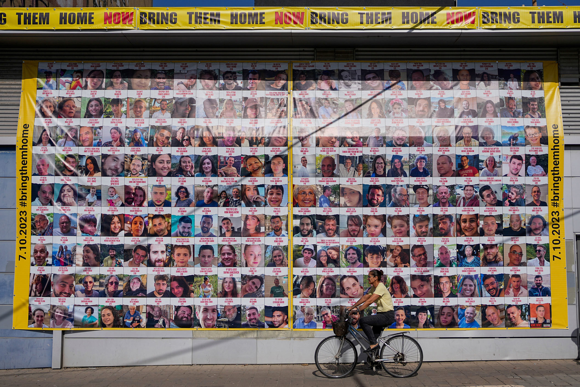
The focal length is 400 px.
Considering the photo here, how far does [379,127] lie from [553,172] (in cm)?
325

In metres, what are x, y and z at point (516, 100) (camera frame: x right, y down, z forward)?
(4.16, -1.71, 7.36)

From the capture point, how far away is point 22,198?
23.9ft

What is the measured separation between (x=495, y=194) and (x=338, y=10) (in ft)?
14.2

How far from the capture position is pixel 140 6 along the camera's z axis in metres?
12.6

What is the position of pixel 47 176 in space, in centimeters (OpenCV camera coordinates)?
(-441, -30, 729)

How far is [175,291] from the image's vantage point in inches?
282

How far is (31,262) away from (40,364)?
1.84 metres

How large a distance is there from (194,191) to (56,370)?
398 centimetres

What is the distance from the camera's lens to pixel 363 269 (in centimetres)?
717

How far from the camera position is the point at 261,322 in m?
7.14

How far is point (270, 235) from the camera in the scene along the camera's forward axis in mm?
7211

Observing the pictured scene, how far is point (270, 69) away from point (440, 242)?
14.6 ft

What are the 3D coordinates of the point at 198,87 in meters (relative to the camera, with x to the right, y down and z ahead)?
(-1.69, -1.96, 7.40)

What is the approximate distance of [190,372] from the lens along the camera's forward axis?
685 cm

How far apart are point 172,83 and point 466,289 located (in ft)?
21.4

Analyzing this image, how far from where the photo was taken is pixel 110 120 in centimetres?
735

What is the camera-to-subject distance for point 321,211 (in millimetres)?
7223
